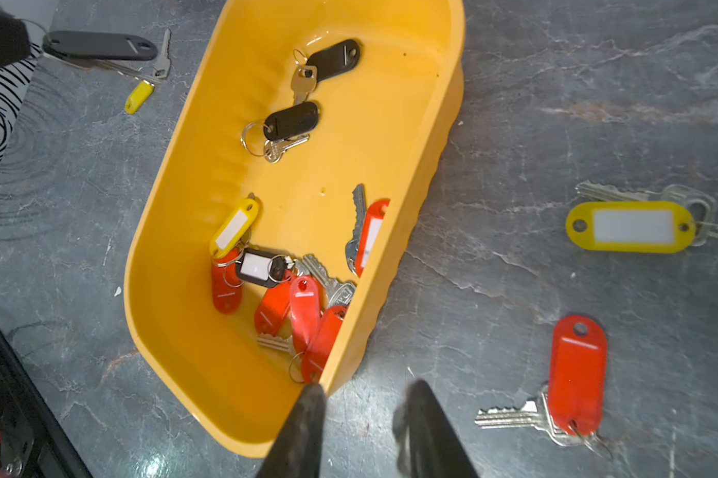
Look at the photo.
- In the frame, are the jaws right or left of the yellow-tagged key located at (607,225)?
- Left.
- Toward the yellow-tagged key located at (607,225), how far does the plain red tag located at (576,386) need to go in each camera direction: left/right, up/down, forward/back? (in inches)
- 0.7 inches to the right, 2.7 inches up, 0.2 inches forward.
